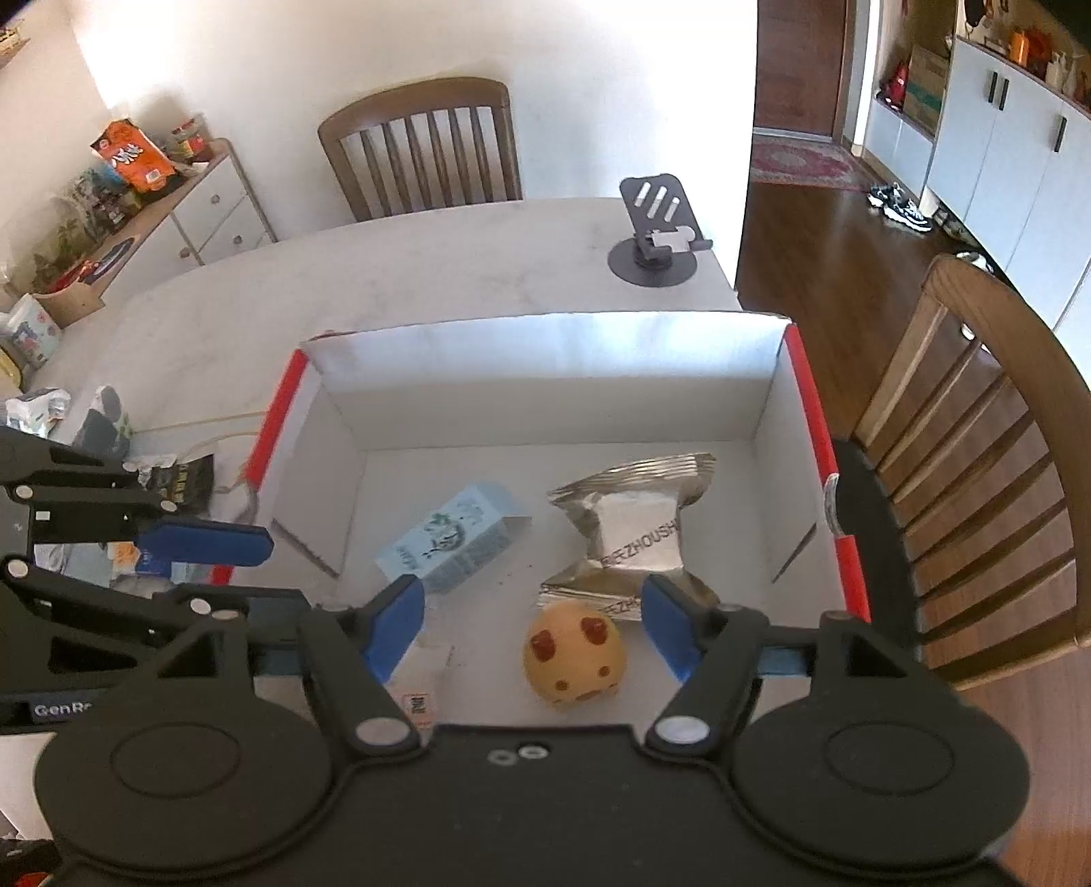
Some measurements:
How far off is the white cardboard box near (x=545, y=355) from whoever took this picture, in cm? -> 27.3 cm
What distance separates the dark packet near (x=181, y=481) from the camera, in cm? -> 34.0 cm
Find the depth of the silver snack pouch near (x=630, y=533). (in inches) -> 9.8 in
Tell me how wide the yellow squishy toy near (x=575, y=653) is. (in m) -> 0.043 m
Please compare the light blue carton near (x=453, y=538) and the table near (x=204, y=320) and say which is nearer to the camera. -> The light blue carton
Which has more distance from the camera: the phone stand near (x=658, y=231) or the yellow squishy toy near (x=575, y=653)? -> The phone stand
